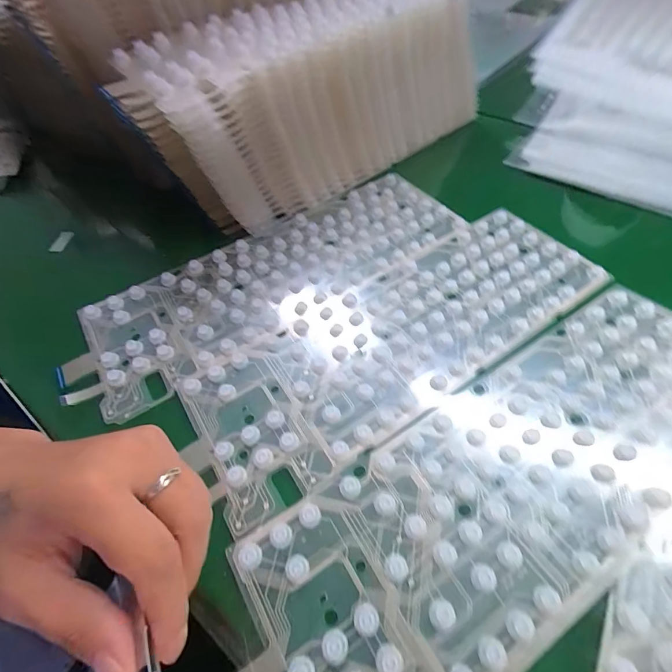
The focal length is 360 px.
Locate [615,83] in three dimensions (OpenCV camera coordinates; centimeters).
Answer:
(33.1, -29.8, 43.1)

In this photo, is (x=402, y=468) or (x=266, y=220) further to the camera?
(x=266, y=220)

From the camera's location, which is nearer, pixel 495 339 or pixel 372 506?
pixel 372 506

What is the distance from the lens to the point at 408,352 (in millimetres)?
276

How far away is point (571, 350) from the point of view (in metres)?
0.267

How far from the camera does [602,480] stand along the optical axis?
8.28 inches

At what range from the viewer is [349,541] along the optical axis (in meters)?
0.205

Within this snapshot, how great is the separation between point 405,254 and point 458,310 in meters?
0.079

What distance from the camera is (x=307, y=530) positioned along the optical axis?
208 millimetres

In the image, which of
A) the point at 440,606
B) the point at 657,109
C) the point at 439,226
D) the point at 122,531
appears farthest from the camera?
the point at 657,109

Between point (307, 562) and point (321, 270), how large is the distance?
22.6 cm

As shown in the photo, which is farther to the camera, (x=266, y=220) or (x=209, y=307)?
(x=266, y=220)

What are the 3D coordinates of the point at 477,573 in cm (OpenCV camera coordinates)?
(7.5, 12.6, 19.3)

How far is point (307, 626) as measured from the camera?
18.4 centimetres

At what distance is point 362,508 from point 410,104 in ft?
1.394

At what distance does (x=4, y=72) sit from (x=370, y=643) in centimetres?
65.8

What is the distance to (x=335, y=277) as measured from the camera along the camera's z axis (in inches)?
12.87

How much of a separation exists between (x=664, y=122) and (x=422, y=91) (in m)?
0.268

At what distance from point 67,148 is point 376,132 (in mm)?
412

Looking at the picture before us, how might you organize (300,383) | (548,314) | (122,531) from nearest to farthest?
(122,531) < (300,383) < (548,314)

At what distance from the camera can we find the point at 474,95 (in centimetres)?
46.6

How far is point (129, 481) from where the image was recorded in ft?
0.486

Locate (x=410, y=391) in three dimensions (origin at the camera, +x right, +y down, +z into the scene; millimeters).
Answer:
(53, 39, 256)
